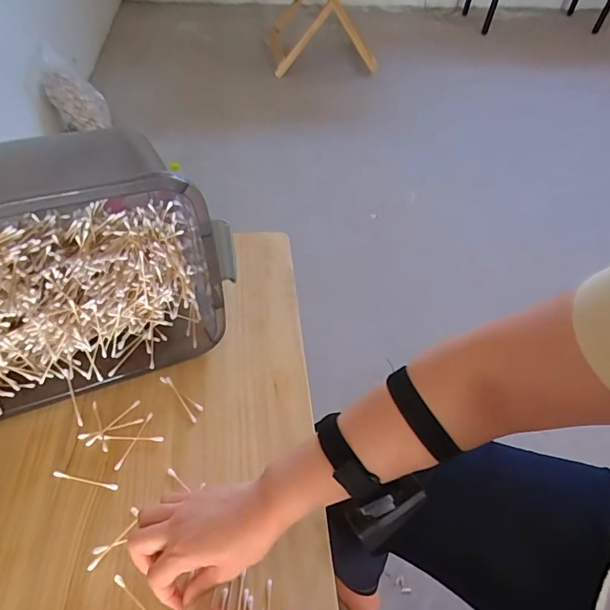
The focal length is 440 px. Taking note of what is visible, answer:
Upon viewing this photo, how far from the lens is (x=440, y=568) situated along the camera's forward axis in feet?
1.619

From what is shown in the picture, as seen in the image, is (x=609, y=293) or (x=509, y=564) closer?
(x=609, y=293)

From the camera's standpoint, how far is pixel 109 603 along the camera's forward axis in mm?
401

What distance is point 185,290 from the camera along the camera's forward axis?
1.913ft

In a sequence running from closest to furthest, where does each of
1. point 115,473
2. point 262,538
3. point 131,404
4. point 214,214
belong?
point 262,538 < point 115,473 < point 131,404 < point 214,214

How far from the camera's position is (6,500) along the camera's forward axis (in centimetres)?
44.7

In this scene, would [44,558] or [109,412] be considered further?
[109,412]

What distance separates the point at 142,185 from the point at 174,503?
0.293m

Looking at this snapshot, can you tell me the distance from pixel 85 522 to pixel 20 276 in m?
0.274

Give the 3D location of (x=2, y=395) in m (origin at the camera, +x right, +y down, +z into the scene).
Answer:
(-0.345, 0.103, 0.498)

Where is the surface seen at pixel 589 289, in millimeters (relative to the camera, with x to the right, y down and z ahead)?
(168, -9, 266)

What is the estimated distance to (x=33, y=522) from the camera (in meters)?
0.437

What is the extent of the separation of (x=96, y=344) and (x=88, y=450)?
0.130 metres

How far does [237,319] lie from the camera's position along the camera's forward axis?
2.036 feet

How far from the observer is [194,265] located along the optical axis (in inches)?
23.79

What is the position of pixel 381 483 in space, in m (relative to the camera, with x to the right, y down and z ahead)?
(0.063, 0.149, 0.370)

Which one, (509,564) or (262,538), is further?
(509,564)

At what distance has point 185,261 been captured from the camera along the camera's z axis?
594mm

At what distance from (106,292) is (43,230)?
115mm

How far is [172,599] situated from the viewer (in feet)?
1.269

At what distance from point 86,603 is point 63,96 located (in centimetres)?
189.4

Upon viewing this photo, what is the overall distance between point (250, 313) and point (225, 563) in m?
0.334

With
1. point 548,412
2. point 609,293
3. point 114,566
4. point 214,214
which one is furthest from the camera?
point 214,214
